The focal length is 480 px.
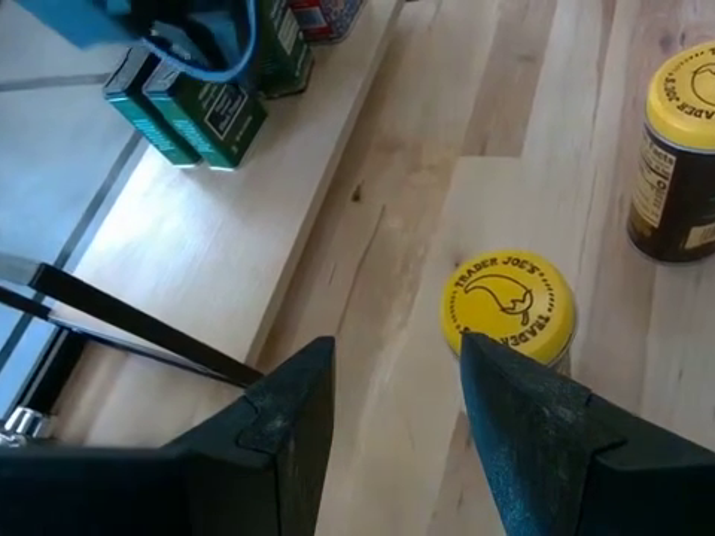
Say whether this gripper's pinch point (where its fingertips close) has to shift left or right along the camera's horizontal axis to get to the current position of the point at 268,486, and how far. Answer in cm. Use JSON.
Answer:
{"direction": "left", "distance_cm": 1.8}

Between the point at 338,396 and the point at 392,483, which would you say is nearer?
the point at 392,483

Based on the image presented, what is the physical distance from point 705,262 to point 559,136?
0.412 ft

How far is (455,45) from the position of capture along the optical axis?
42.5 centimetres

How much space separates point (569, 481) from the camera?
62mm

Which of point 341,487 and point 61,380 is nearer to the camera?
point 341,487

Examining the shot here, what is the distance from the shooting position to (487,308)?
0.578 feet

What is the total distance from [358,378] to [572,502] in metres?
0.24

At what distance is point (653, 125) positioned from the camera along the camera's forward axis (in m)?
0.20

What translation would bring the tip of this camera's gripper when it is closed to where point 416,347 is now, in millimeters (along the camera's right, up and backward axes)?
(28, -29, -189)

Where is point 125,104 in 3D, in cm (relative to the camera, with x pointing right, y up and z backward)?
(-16.3, 11.5, -33.6)

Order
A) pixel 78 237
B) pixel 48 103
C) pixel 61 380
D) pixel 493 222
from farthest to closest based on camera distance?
pixel 48 103
pixel 78 237
pixel 61 380
pixel 493 222

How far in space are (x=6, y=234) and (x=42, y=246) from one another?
32.6 centimetres

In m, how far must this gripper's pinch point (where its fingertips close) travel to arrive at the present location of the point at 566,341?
0.09

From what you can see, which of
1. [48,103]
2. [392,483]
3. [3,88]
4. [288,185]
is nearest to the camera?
[392,483]

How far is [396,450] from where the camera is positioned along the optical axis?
273 mm

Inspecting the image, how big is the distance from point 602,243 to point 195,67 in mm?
271

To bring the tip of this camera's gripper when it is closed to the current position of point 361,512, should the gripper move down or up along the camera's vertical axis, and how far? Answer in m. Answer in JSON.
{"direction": "down", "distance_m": 0.114}

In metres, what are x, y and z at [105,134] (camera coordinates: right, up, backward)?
(-1.264, 0.667, -2.386)

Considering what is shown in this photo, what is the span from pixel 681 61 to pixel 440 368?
0.19 metres

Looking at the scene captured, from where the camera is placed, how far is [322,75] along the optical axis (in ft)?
1.29

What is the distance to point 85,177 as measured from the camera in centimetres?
225.4

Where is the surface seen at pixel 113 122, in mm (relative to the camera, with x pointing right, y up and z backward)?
(-1234, 735, -2416)

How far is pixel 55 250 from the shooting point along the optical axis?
206.1 cm

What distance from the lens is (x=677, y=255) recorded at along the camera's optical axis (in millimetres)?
259

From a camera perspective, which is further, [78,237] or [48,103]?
[48,103]

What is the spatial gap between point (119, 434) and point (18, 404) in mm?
95
